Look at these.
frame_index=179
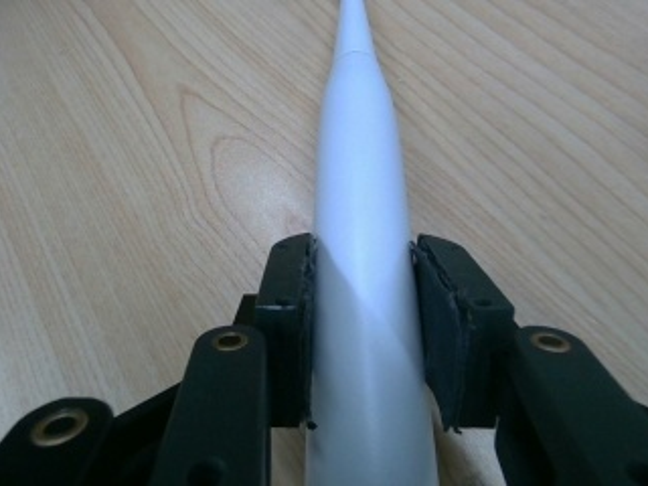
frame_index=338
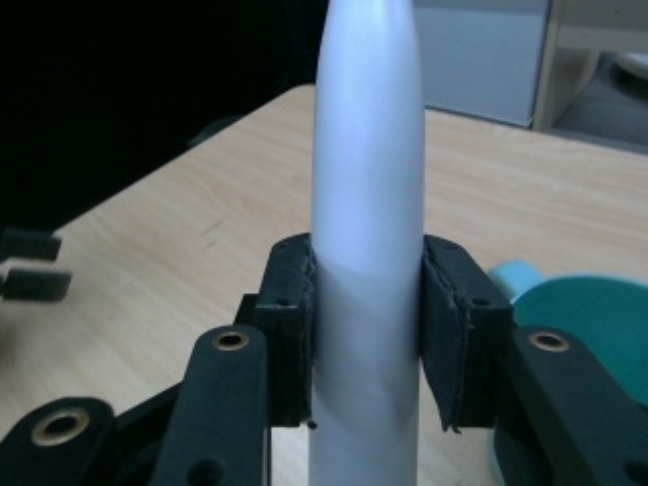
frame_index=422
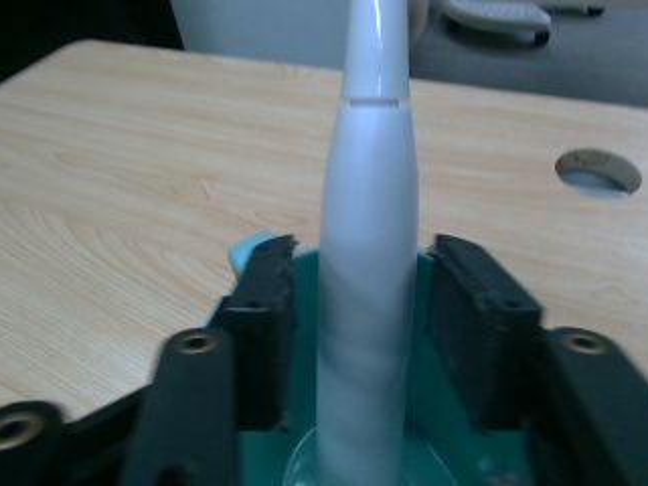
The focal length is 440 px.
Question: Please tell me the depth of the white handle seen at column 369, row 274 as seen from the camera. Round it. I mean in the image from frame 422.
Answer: 9 centimeters.

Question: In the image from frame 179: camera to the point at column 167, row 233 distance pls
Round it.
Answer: 14 centimeters.

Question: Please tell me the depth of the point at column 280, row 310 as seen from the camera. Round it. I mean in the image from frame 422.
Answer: 7 centimeters.

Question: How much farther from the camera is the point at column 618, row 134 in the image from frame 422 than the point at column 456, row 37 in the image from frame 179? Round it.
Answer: 13 centimeters.

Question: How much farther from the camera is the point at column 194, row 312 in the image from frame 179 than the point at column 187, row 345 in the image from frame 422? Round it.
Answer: 6 centimeters.

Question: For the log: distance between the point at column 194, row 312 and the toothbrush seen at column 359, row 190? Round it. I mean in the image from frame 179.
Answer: 6 centimeters.

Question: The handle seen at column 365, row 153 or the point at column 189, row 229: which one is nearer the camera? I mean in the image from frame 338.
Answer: The handle seen at column 365, row 153.

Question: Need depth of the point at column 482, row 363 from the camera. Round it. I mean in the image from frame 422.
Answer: 7 centimeters.

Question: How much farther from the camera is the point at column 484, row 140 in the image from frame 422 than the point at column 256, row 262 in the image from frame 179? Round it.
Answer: 18 centimeters.

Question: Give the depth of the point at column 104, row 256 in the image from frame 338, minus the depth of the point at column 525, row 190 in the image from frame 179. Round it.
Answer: 28 centimeters.

